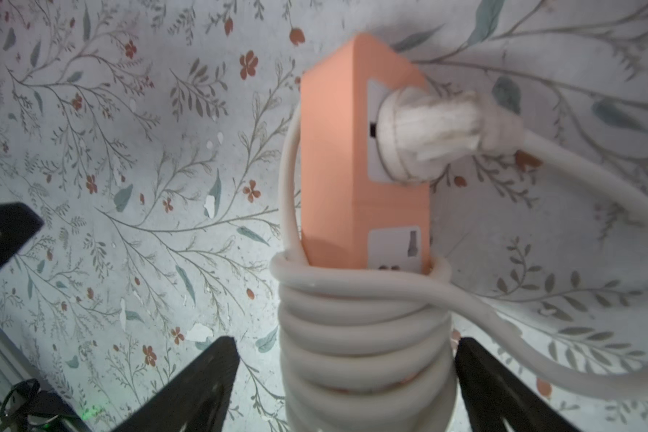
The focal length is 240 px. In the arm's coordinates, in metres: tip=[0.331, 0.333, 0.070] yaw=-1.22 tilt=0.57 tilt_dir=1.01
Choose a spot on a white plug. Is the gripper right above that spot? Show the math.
White plug: at (430, 129)
Where the gripper would land: (347, 352)
Gap right in the image ≈ 0.030 m
Gap up in the image ≈ 0.077 m
Image right, in the arm's axes = (cos(yaw), sin(yaw)) = (cos(-1.22), sin(-1.22)) = (0.344, -0.939)
Image up, in the arm's axes = (-sin(yaw), cos(yaw)) = (0.939, 0.344)
Move = gap right × image right + gap up × image up = 0.030 × (0.344, -0.939) + 0.077 × (0.939, 0.344) = (0.083, -0.002) m
Target = tip + move = (0.331, 0.333) + (0.083, -0.002) = (0.414, 0.331) m
Length of the move = √(0.083² + (-0.002)²) = 0.083 m
Lined up (within 0.02 m)? 0.083 ≥ 0.02, so no
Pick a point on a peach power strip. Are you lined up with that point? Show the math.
Peach power strip: at (364, 215)
Where the gripper would land: (347, 352)
Gap right in the image ≈ 0.009 m
Gap up in the image ≈ 0.050 m
Image right, in the arm's axes = (cos(yaw), sin(yaw)) = (cos(-1.22), sin(-1.22)) = (0.344, -0.939)
Image up, in the arm's axes = (-sin(yaw), cos(yaw)) = (0.939, 0.344)
Move = gap right × image right + gap up × image up = 0.009 × (0.344, -0.939) + 0.050 × (0.939, 0.344) = (0.050, 0.009) m
Target = tip + move = (0.331, 0.333) + (0.050, 0.009) = (0.381, 0.342) m
Length of the move = √(0.050² + 0.009²) = 0.051 m
Lined up (within 0.02 m)? 0.051 ≥ 0.02, so no
